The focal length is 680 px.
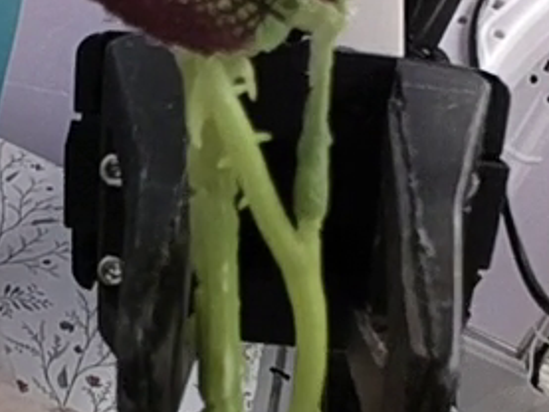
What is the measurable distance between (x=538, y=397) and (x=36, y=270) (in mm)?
557

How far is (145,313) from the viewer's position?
0.08 m

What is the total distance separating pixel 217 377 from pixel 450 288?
0.03 meters

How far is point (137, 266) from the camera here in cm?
8.4

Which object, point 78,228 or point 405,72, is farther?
point 78,228

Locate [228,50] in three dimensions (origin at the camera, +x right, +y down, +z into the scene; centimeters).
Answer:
(-0.5, -1.6, 6.9)

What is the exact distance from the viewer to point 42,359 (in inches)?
17.25

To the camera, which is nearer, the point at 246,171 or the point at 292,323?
the point at 246,171

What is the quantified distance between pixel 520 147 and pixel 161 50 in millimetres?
380

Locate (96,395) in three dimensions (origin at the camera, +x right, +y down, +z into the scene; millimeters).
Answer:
(-119, 128, 433)

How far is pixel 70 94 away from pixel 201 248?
2.316ft

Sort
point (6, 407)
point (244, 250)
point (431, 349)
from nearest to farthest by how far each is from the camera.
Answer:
point (431, 349), point (244, 250), point (6, 407)

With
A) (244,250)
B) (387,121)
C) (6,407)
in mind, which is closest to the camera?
(387,121)

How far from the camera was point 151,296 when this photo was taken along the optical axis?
0.268 ft

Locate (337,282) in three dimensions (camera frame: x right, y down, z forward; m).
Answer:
(0.014, 0.017, 0.152)

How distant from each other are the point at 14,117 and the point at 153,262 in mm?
736

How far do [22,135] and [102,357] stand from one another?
0.39 metres

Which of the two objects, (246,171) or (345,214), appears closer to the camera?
(246,171)

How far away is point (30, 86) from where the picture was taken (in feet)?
2.42

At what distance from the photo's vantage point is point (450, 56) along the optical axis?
11.82 inches

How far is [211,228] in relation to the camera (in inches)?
3.16

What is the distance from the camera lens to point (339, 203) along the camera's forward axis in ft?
0.50

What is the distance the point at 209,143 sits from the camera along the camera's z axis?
0.08m
